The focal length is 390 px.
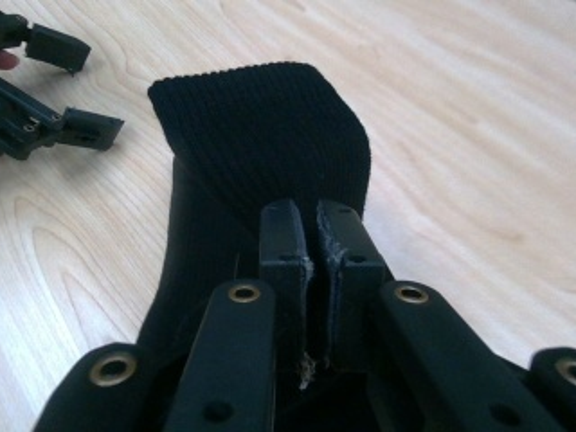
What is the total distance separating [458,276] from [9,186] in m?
0.292

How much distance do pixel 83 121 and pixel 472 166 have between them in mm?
257

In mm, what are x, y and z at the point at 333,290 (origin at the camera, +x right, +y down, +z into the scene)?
(9, 15, 81)

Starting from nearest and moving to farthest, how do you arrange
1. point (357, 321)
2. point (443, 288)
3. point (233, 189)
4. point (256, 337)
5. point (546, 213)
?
point (256, 337) → point (357, 321) → point (233, 189) → point (443, 288) → point (546, 213)

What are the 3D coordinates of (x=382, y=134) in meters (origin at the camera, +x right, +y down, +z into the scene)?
(0.067, -0.059, 0.285)

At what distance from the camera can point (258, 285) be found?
7.5cm

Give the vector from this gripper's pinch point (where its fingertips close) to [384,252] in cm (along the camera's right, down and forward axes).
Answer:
(5.6, 1.6, 12.8)

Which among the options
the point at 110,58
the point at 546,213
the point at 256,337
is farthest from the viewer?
the point at 110,58

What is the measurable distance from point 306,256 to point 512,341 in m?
0.192

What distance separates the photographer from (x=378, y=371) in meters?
0.076

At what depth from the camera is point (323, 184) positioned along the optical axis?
147 mm

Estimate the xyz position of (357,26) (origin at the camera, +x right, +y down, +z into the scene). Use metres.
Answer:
(0.060, -0.165, 0.342)

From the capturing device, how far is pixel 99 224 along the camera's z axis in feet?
0.788

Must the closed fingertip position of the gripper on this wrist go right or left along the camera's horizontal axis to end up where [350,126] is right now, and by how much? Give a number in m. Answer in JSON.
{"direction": "right", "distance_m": 0.024}

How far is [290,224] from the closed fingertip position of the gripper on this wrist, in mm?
19

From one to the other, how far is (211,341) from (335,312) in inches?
1.21

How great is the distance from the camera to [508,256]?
9.61 inches

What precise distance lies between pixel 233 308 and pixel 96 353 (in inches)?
0.89

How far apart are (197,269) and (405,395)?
0.446 feet

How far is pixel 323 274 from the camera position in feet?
0.293

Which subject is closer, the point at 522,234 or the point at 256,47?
the point at 522,234

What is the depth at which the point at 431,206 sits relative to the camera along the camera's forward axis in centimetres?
25.8

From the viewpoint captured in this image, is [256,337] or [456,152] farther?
[456,152]

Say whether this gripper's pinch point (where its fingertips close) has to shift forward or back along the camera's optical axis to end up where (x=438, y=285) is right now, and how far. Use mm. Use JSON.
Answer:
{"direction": "forward", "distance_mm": 120}

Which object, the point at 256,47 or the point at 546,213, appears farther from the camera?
the point at 256,47

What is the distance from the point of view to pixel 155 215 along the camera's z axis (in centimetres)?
24.5

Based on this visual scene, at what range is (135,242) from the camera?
236 millimetres
